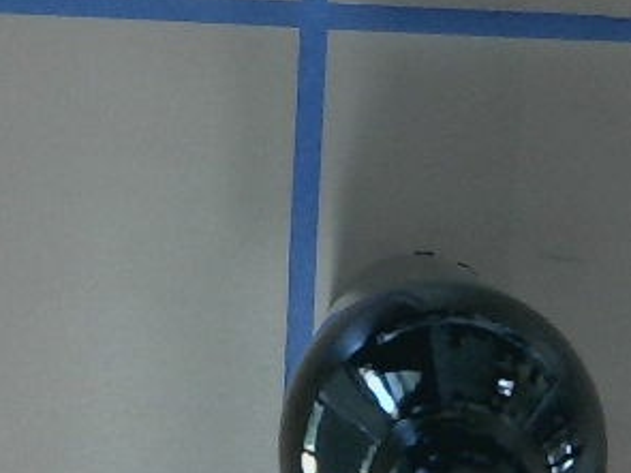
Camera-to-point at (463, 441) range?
17.4 cm
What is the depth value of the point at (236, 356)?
37.1 cm
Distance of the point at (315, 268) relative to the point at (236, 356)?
4.4 cm
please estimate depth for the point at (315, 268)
36.7 cm
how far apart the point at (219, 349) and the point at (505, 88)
14.3 cm
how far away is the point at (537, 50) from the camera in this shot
35.7 cm
